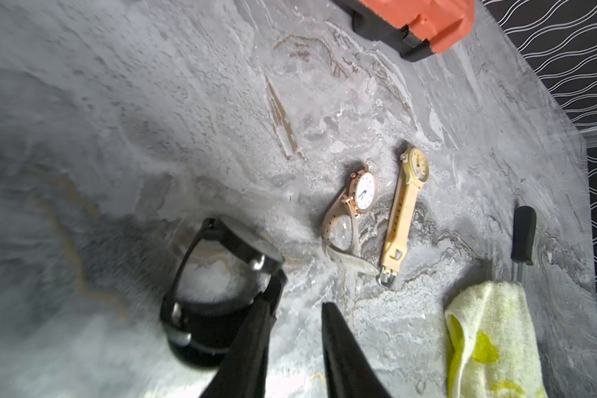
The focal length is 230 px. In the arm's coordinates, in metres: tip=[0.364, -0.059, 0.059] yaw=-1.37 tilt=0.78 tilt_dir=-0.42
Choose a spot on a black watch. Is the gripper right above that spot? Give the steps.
Black watch: at (185, 327)
Going straight down, the gripper lands at: (269, 296)
Error right in the image ≈ -0.039 m
Error up in the image ≈ -0.006 m
Image right, in the arm's axes = (cos(yaw), sin(yaw)) = (cos(-1.37), sin(-1.37)) = (0.199, -0.980)
Image up, in the arm's axes = (-sin(yaw), cos(yaw)) = (0.980, 0.199)
Move = error right × image right + error up × image up = -0.039 × (0.199, -0.980) + (-0.006) × (0.980, 0.199) = (-0.014, 0.037) m
Target = tip + move = (0.364, -0.059) + (-0.014, 0.037) = (0.350, -0.022) m
Distance to move = √((-0.014)² + 0.037²) = 0.040 m
Lined up (within 0.02 m)? 0.040 ≥ 0.02, so no
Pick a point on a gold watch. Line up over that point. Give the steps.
Gold watch: at (361, 192)
Going straight down, the gripper lands at: (269, 296)
Error right in the image ≈ 0.077 m
Error up in the image ≈ 0.056 m
Image right, in the arm's axes = (cos(yaw), sin(yaw)) = (cos(-1.37), sin(-1.37)) = (0.199, -0.980)
Image up, in the arm's axes = (-sin(yaw), cos(yaw)) = (0.980, 0.199)
Move = error right × image right + error up × image up = 0.077 × (0.199, -0.980) + 0.056 × (0.980, 0.199) = (0.070, -0.064) m
Target = tip + move = (0.364, -0.059) + (0.070, -0.064) = (0.434, -0.123) m
Distance to move = √(0.070² + (-0.064)²) = 0.095 m
Lined up before the move (within 0.02 m)? 0.095 ≥ 0.02, so no
